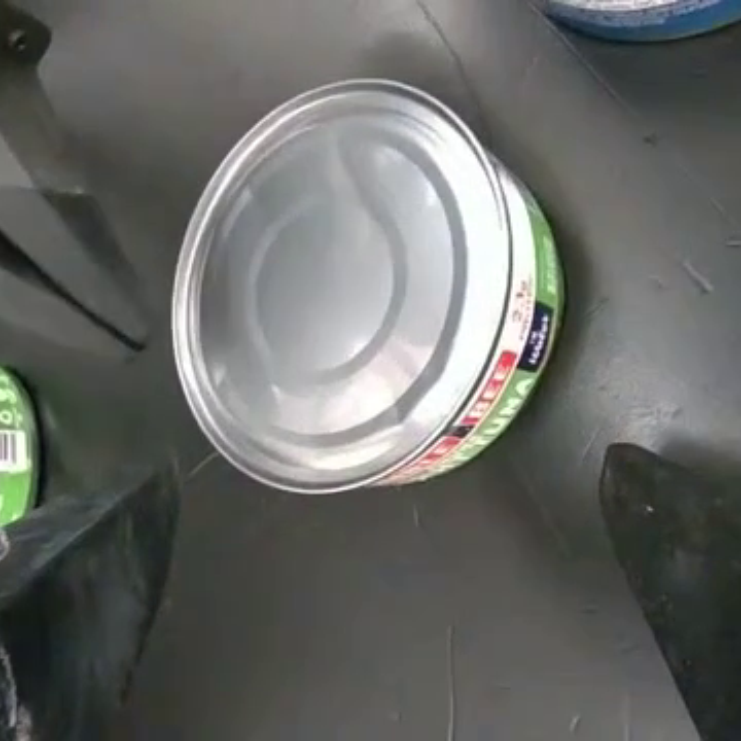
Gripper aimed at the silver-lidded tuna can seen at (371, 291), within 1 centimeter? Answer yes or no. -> no
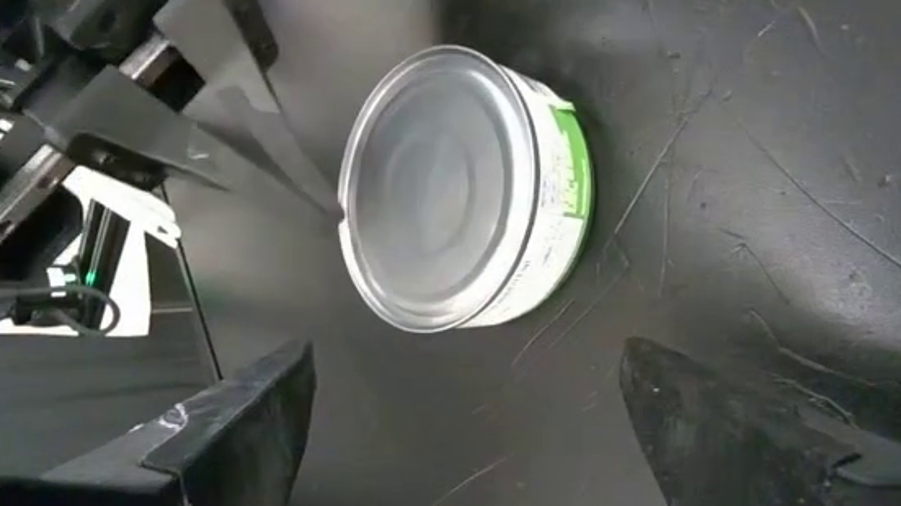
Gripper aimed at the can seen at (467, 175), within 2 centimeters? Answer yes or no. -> no
